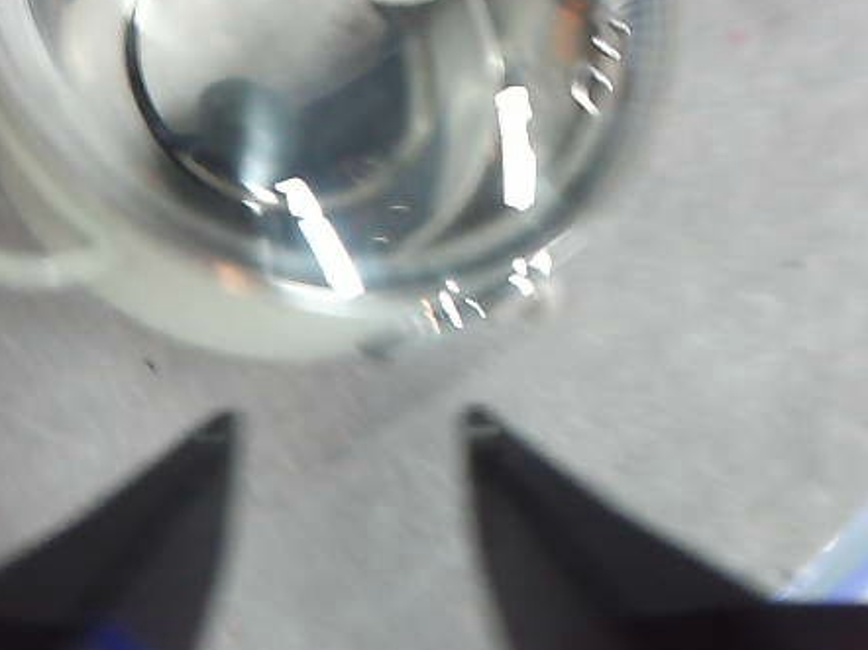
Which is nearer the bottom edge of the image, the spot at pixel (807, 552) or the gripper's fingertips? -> the spot at pixel (807, 552)
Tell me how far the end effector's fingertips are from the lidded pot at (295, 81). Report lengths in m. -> approx. 0.305 meters
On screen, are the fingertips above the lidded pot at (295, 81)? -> no
